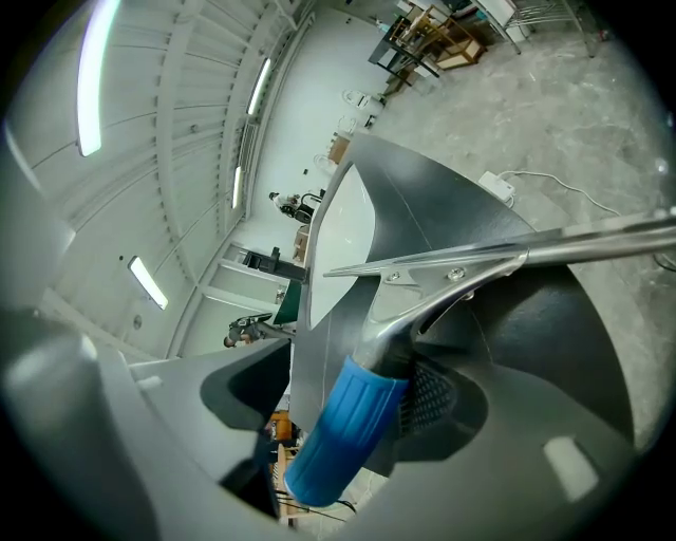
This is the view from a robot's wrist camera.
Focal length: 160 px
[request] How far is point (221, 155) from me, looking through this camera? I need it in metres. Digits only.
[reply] 2.642
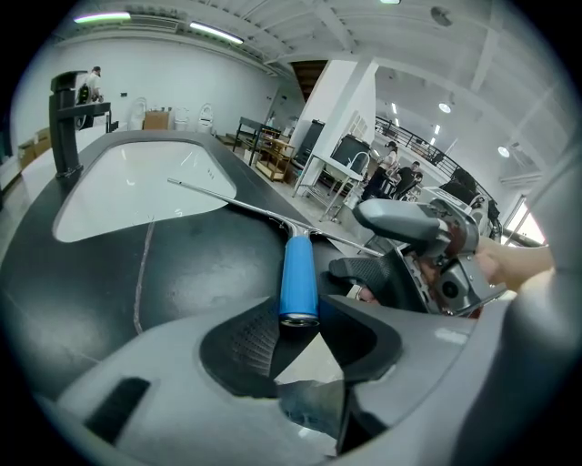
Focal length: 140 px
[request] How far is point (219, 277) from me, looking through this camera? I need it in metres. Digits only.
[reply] 0.109
